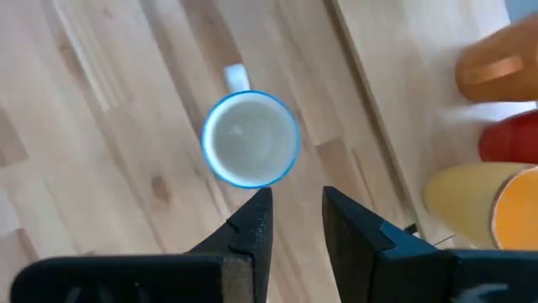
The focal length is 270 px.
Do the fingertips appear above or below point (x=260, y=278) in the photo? The fingertips appear above point (x=260, y=278) in the photo.
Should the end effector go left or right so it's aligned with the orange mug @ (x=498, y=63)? My answer: right.
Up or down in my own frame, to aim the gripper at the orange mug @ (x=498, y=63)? Shift up.
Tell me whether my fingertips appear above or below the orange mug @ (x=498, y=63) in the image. In the image, the fingertips are below the orange mug @ (x=498, y=63).
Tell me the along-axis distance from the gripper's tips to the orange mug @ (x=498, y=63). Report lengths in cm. About 17.1 centimeters along the axis.
